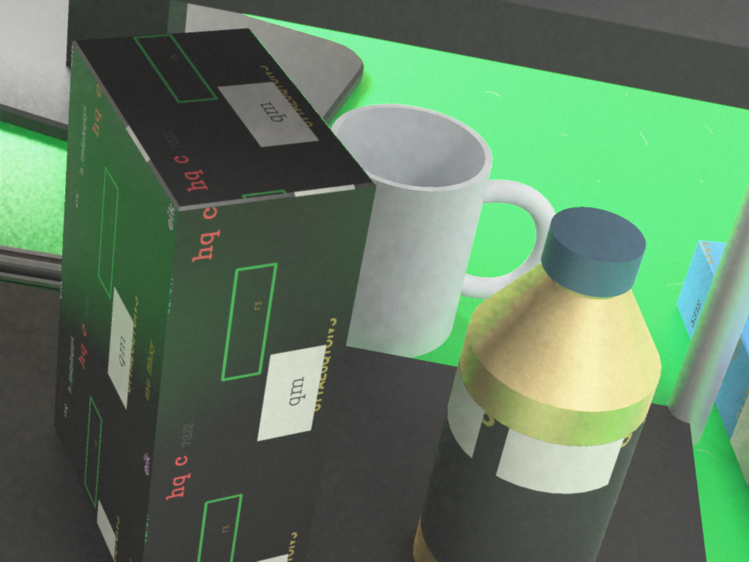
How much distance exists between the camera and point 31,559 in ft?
1.656

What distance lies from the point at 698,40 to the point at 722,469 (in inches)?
14.22

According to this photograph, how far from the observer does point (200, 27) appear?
845 millimetres

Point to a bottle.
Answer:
(545, 404)

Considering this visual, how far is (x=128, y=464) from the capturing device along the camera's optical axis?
1.563ft

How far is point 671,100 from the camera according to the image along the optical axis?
2.914 feet

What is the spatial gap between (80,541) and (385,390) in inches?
5.81

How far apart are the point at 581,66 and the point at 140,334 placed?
0.194 m

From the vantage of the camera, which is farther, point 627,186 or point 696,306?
point 627,186

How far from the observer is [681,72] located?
0.297 m

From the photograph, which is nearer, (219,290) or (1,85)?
(219,290)

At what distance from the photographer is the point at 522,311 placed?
0.462m

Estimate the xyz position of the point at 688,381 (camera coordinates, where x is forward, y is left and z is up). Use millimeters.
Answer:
(612, -129, -41)

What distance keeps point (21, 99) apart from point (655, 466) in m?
0.368

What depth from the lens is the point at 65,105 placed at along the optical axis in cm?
75.2

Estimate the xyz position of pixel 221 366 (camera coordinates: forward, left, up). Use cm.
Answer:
(44.1, 4.5, -2.5)

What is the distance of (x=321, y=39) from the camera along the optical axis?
33.75 inches

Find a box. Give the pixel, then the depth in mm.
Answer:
(202,296), 421 mm

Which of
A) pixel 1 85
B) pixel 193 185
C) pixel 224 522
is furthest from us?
pixel 1 85
